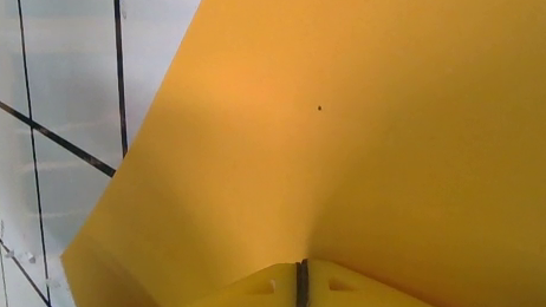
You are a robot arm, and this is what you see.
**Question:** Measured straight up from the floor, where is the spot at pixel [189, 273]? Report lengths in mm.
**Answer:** 0 mm.

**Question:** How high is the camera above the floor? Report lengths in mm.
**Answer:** 65 mm.

